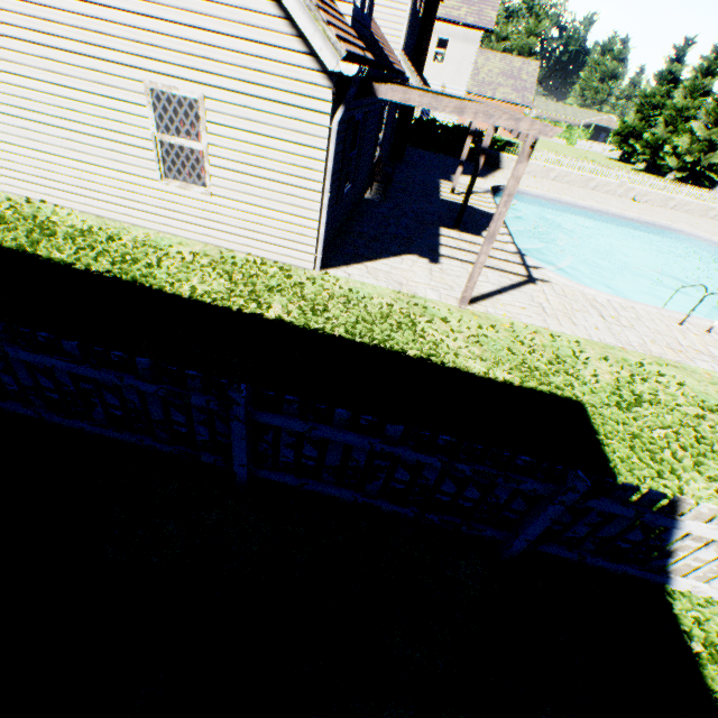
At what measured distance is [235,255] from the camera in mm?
7230

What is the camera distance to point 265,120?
5855 millimetres

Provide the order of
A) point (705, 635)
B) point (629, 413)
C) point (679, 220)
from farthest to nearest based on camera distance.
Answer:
point (679, 220), point (629, 413), point (705, 635)

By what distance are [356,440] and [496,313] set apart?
5.55 meters

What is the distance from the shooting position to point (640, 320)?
8.45 meters

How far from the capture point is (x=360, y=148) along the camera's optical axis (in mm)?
8922

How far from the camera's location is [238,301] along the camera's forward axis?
19.4 ft

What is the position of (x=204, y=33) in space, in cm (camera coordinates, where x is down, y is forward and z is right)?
(-483, 532, -228)

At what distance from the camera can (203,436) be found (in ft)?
10.8

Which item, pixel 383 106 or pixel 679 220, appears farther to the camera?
pixel 679 220

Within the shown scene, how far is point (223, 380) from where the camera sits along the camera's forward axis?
9.20 ft

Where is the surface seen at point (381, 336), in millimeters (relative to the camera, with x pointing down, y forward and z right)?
(-373, 5816, 373)

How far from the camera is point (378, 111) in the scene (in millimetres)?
10469

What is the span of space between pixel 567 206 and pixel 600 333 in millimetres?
14948

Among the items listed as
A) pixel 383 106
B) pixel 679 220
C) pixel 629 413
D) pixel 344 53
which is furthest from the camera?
pixel 679 220

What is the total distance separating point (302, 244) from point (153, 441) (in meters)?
4.78

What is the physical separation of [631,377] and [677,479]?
2.14m

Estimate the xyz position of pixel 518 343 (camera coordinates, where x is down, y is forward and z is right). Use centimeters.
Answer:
(-28, 671, 299)

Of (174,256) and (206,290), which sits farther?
(174,256)

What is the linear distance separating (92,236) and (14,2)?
3409 mm

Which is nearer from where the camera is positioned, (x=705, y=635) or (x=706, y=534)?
(x=706, y=534)

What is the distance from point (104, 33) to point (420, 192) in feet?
35.4

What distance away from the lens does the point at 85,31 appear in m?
5.57
